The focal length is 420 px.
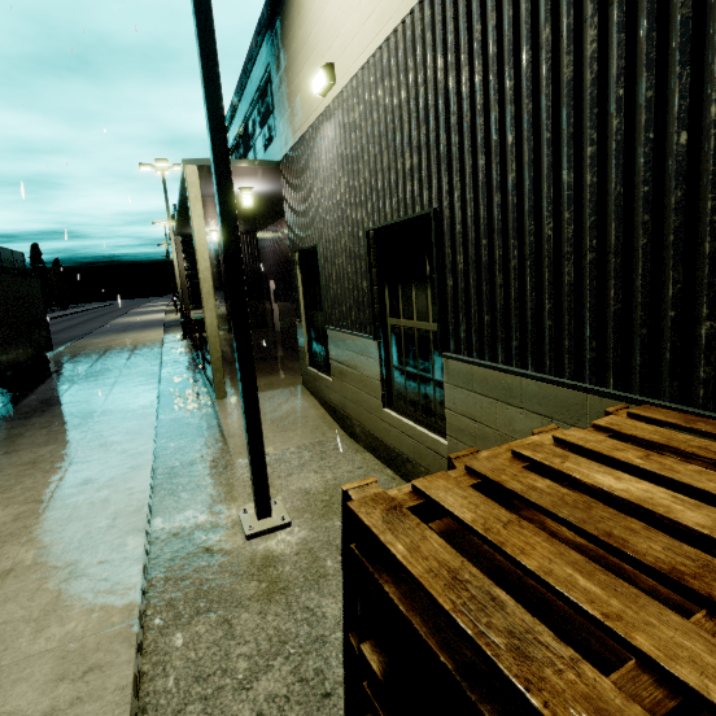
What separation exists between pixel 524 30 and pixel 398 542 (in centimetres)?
350

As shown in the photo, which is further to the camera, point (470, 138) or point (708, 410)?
point (470, 138)

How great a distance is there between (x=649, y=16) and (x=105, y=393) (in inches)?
490

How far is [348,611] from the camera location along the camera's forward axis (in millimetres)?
2213

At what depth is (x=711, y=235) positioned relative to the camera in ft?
7.22

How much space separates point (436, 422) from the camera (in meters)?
5.09

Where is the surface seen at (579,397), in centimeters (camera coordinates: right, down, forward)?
(158, 28, 308)

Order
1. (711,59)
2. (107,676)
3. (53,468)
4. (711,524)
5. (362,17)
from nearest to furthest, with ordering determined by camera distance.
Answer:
(711,524)
(711,59)
(107,676)
(362,17)
(53,468)

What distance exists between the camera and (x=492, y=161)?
3412 mm

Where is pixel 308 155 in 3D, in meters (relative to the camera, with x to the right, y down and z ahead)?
(-0.90, -3.60, 7.13)

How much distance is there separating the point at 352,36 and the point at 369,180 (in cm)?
182

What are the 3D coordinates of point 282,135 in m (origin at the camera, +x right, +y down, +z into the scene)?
(-1.58, -4.61, 8.28)

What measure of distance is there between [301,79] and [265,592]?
7.56m

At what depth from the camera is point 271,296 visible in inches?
795

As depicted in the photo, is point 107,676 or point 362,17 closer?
point 107,676

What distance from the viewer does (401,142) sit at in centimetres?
452

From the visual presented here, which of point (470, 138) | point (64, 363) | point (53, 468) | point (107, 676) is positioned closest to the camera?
point (107, 676)

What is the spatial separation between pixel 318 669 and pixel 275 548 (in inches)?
60.2

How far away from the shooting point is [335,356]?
24.4 feet

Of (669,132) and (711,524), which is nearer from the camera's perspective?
(711,524)

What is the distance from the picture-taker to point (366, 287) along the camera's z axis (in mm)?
5882

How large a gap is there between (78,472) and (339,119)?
6525mm

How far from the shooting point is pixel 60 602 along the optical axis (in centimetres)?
361
